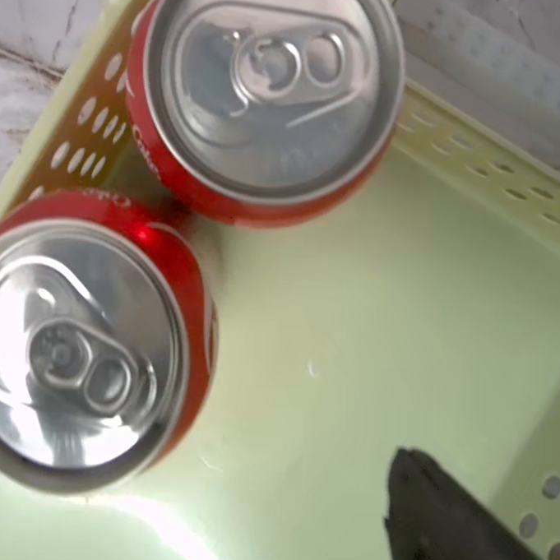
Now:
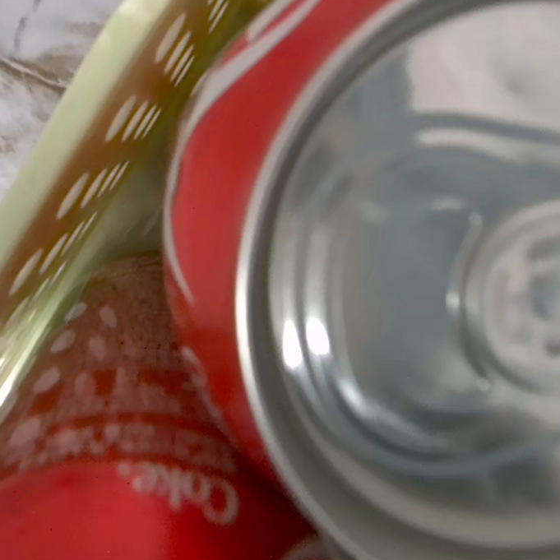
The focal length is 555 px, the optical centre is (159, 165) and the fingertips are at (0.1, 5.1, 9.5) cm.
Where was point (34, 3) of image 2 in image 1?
[66, 31]
